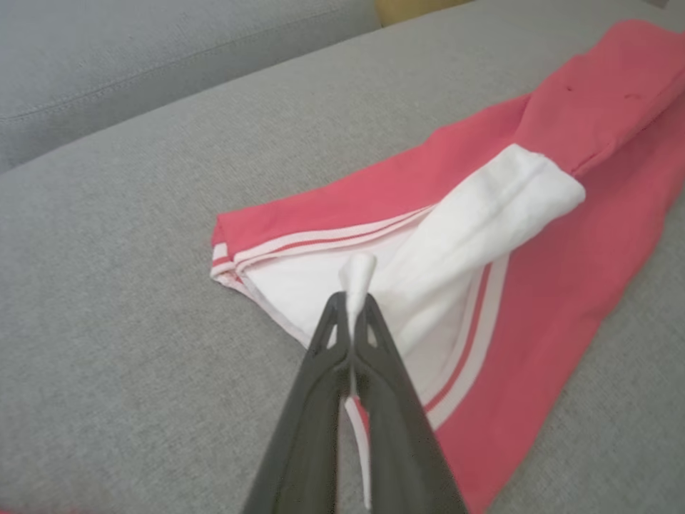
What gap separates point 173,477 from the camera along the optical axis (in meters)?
0.139

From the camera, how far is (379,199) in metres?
0.200

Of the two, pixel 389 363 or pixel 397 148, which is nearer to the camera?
pixel 389 363

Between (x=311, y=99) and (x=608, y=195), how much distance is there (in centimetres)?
22.4

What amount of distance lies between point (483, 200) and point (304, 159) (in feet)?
0.460

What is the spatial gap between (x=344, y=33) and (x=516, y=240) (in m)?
0.495

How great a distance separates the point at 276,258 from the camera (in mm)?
182

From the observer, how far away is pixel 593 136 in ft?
0.696

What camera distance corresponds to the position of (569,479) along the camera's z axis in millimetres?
145

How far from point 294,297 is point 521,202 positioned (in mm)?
108

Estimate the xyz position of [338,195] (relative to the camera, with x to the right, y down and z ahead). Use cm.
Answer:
(-0.2, -3.6, 20.4)

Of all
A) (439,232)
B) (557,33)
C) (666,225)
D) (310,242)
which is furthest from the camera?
(557,33)

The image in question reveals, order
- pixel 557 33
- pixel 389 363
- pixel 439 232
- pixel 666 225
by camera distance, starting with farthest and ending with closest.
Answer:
1. pixel 557 33
2. pixel 666 225
3. pixel 439 232
4. pixel 389 363

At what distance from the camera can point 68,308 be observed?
0.181m

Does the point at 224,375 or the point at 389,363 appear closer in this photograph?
the point at 389,363

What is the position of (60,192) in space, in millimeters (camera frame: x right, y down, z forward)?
(-193, -44, 238)

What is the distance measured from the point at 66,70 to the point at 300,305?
0.412 m

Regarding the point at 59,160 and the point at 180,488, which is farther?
the point at 59,160

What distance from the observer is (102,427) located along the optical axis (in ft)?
0.488

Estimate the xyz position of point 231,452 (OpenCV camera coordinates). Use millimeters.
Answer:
(-47, 84, 145)

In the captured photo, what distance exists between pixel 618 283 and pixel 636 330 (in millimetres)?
29

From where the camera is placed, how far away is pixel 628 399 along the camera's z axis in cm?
16.4

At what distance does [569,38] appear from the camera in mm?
357
